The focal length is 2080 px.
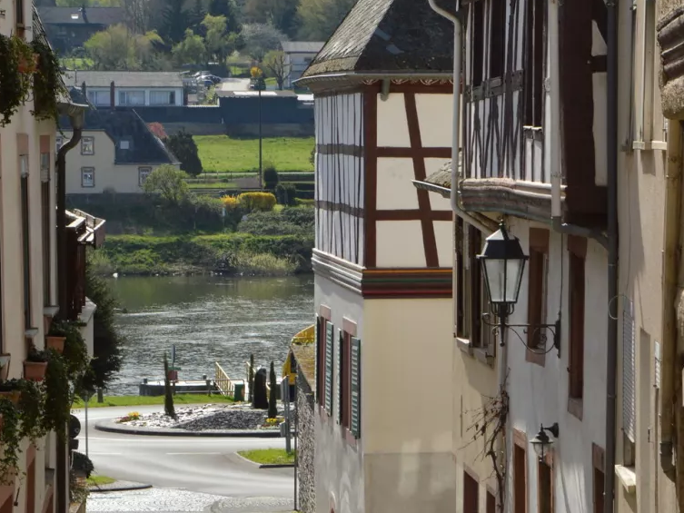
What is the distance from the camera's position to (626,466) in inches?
559

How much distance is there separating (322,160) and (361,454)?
16.3ft

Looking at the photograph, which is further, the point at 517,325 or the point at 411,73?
the point at 411,73

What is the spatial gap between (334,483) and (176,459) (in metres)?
18.8

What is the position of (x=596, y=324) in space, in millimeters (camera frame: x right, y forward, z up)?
(1859, 15154, -498)

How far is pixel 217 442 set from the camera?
1979 inches

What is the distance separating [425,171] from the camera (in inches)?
1006

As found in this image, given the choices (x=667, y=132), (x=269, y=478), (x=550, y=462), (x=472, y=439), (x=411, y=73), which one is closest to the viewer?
(x=667, y=132)

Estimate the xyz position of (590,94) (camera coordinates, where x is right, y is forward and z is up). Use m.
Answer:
(1.77, 14.73, 1.15)

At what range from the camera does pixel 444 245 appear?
2555 centimetres

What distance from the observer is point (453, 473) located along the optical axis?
2582 cm

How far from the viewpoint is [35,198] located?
16.6 meters

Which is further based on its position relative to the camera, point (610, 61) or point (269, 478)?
point (269, 478)

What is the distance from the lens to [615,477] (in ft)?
46.7

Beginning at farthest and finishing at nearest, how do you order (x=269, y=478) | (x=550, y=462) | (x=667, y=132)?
(x=269, y=478)
(x=550, y=462)
(x=667, y=132)

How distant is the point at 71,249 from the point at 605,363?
677 centimetres

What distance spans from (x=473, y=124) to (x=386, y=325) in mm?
6657

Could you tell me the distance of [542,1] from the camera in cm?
1588

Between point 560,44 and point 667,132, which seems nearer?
point 667,132

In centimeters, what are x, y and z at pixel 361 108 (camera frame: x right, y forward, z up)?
(24, 2572, 183)

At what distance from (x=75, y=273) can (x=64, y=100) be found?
2.97 metres

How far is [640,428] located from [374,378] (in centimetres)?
1228

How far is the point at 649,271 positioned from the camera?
41.6ft
